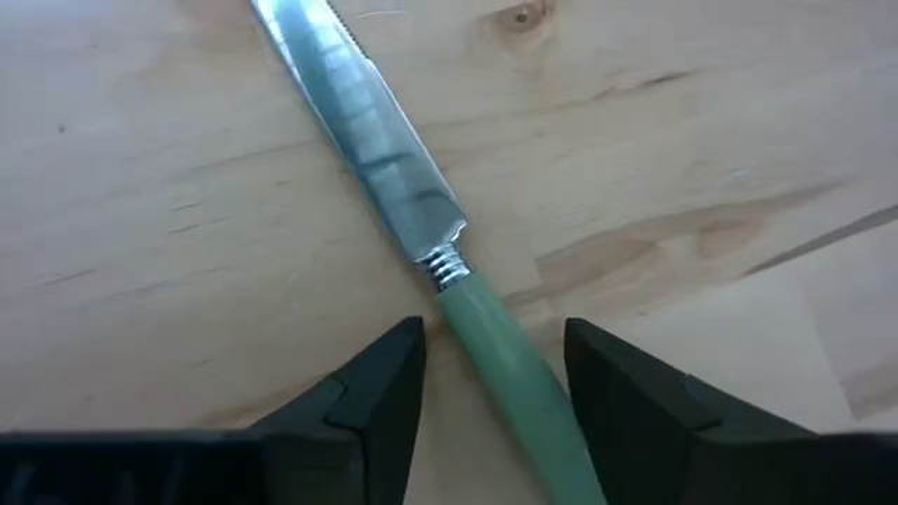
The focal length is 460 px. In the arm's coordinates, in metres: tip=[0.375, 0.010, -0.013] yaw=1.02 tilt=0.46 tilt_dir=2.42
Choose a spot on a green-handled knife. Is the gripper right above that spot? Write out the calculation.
Green-handled knife: at (508, 368)
Going straight down, the gripper lands at: (495, 336)
Gap right in the picture ≈ 0.001 m
Gap up in the picture ≈ -0.006 m
Picture right, in the arm's axes = (cos(yaw), sin(yaw)) = (cos(1.02), sin(1.02)) = (0.523, 0.852)
Picture up, in the arm's axes = (-sin(yaw), cos(yaw)) = (-0.852, 0.523)
Move = gap right * picture right + gap up * picture up = 0.001 * (0.523, 0.852) + (-0.006) * (-0.852, 0.523) = (0.006, -0.002) m
New position = tip + move = (0.375, 0.010) + (0.006, -0.002) = (0.381, 0.008) m
Length of the move = sqrt(0.006^2 + (-0.002)^2) = 0.006 m
Lined up (within 0.02 m)? 0.006 < 0.02, so yes
